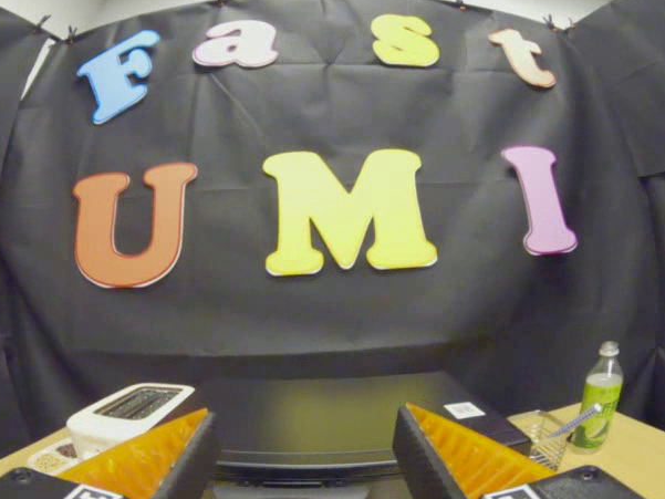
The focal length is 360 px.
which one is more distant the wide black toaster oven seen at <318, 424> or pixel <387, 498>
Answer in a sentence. In terms of distance to the camera, between the wide black toaster oven seen at <318, 424> and pixel <387, 498> the larger belongs to the wide black toaster oven seen at <318, 424>.
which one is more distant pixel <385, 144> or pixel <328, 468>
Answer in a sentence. In terms of distance to the camera, between pixel <385, 144> and pixel <328, 468> the larger belongs to pixel <385, 144>.
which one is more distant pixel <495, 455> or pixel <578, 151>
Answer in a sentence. In terms of distance to the camera, between pixel <495, 455> and pixel <578, 151> the larger belongs to pixel <578, 151>.
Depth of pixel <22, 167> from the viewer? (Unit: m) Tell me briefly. The z-distance from the camera to pixel <22, 167> is 0.676 metres.
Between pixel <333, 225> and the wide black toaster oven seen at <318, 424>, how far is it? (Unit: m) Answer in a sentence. The wide black toaster oven seen at <318, 424> and pixel <333, 225> are 0.501 metres apart.
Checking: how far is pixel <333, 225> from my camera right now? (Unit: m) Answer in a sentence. From the viewpoint of this photo, pixel <333, 225> is 0.722 metres away.
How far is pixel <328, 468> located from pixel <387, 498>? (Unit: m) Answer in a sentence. The direct distance between pixel <328, 468> and pixel <387, 498> works out to 0.055 metres.
